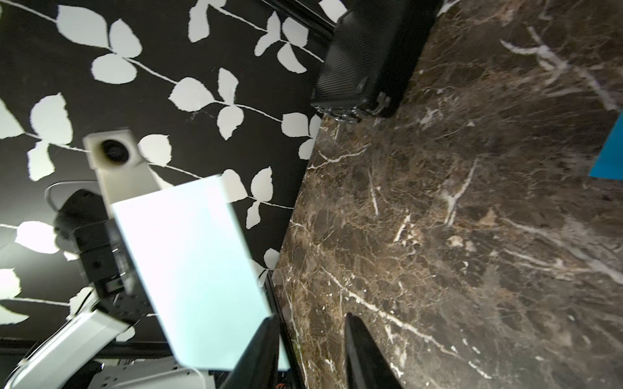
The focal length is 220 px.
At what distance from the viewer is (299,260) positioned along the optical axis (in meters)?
0.55

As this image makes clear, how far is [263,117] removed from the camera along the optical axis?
0.65 meters

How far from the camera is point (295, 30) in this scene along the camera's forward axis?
0.62m

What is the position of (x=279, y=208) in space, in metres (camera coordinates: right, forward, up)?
(-0.097, 0.729, -0.028)

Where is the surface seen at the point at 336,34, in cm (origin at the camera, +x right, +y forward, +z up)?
(6.7, 52.2, 37.1)

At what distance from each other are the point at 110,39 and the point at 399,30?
62.6 cm

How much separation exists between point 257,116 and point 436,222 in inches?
21.86

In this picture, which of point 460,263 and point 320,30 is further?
point 320,30

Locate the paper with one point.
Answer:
(189, 269)

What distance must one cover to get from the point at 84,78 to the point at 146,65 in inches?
5.15

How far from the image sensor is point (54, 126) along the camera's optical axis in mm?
501

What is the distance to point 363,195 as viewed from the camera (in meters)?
0.38

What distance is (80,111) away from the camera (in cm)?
51.0

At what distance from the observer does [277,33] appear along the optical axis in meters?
0.61

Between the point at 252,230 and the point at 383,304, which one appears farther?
the point at 252,230

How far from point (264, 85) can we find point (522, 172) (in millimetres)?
613

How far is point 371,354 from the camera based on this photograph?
0.07 meters

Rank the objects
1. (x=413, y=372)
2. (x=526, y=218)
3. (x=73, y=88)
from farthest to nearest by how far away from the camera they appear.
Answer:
(x=73, y=88)
(x=413, y=372)
(x=526, y=218)
